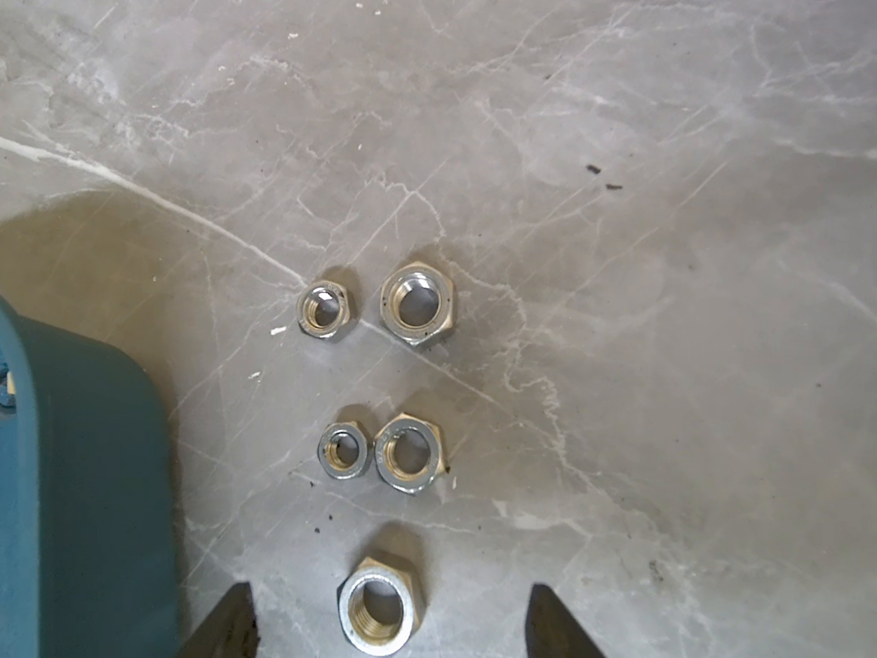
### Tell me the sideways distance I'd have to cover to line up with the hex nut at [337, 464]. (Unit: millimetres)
16 mm to the left.

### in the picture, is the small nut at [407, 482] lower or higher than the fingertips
Higher.

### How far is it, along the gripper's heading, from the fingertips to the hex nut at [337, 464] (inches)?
2.4 in.

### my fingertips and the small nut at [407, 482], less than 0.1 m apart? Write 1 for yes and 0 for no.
1

